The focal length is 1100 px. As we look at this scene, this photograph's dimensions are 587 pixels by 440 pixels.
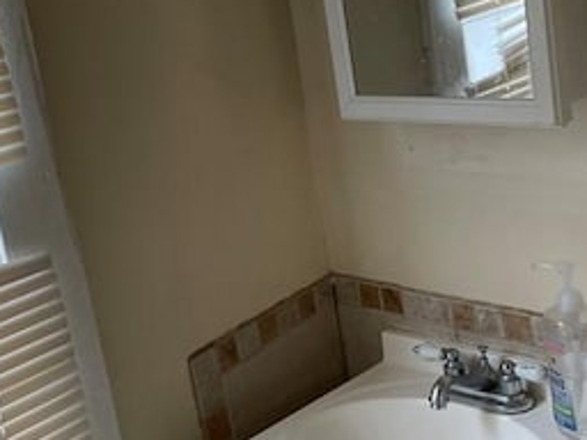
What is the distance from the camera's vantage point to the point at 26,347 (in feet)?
4.92

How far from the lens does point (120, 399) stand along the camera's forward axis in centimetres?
166

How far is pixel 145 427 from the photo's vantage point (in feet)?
5.57

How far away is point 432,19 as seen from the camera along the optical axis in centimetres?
157

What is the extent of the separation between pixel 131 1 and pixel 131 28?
0.13 feet

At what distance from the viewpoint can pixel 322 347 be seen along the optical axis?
6.55 feet

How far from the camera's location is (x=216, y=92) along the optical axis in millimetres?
1752

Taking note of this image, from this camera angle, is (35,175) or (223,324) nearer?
(35,175)

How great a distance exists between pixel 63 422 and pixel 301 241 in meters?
0.57

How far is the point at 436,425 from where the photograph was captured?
1.76 meters

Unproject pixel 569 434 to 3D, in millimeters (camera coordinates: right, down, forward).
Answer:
(397, 307, 1602)

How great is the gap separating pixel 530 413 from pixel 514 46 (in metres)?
0.56

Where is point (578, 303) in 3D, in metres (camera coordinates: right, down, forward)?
(0.41, 0.12, 1.60)

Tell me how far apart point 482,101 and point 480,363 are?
446 millimetres

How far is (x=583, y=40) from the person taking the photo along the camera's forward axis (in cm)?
150

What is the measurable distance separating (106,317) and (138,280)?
0.08 meters

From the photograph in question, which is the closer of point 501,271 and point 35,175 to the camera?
point 35,175

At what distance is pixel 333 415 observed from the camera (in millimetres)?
1789

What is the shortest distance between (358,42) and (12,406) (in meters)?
0.72

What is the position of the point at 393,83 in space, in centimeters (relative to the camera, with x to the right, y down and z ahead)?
(15, -20, 164)
